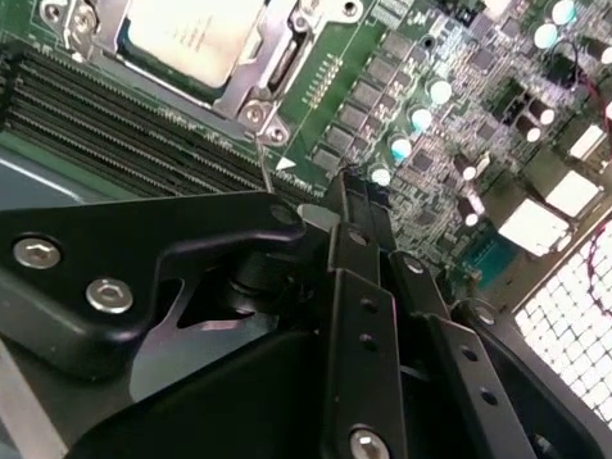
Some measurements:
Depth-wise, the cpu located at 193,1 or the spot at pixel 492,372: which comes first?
the spot at pixel 492,372
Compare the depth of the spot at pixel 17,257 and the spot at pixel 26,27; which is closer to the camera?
the spot at pixel 17,257
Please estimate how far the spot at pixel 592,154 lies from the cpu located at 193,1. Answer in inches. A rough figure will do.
6 inches
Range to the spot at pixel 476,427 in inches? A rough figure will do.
3 inches
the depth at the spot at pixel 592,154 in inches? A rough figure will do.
8 inches
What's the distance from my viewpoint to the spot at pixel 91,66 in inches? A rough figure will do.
8 inches
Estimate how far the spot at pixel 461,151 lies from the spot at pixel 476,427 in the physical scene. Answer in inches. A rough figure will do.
6 inches
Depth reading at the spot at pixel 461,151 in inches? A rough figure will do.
8 inches
